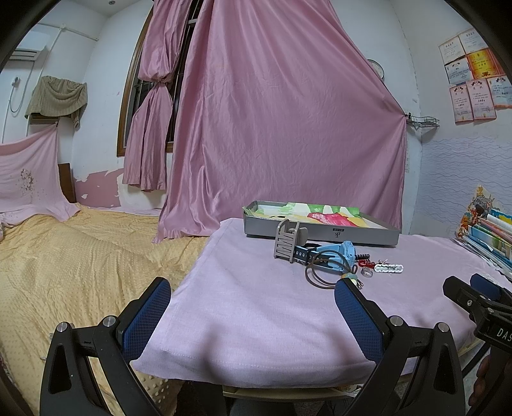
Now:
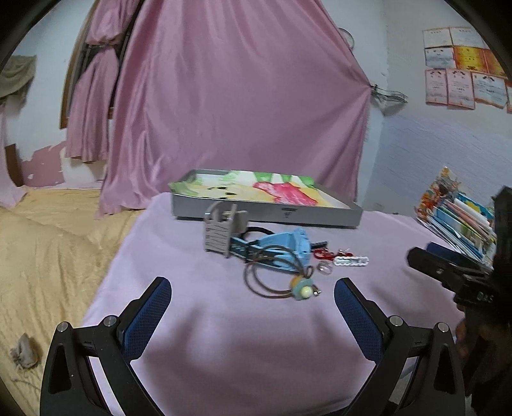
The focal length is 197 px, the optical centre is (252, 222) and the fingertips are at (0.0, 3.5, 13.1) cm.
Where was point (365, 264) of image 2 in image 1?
[400, 271]
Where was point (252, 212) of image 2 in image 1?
[310, 231]
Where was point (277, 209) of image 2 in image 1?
[329, 229]
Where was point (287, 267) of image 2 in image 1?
[338, 267]
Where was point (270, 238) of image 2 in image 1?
[325, 247]
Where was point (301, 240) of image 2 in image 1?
[348, 247]
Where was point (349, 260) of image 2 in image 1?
[387, 267]
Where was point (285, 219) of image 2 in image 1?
[336, 238]
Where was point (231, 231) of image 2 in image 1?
[295, 242]
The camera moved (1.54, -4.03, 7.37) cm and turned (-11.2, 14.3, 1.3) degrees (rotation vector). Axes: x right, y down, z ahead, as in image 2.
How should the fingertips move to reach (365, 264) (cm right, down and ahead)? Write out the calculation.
Same point in image 1: (400, 271)
Lens distortion: too large to triangulate
Depth by eye ~ 25.2 cm
Right of the camera ~ 16.6 cm
Down from the camera ~ 6.2 cm
Offset = (right, down, depth) - fingertips = (16.6, 6.2, 25.2) - (0.0, 3.5, 13.1) = (16.6, 2.7, 12.1) cm
Between the fingers? no
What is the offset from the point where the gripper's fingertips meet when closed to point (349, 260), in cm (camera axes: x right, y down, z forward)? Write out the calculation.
Same point in image 1: (387, 267)
Lens distortion: too large to triangulate
Depth by eye ~ 25.3 cm
Right of the camera ~ 13.8 cm
Down from the camera ~ 5.3 cm
Offset = (right, down, depth) - fingertips = (13.8, 5.3, 25.3) - (0.0, 3.5, 13.1) = (13.8, 1.8, 12.2) cm
Between the fingers? no
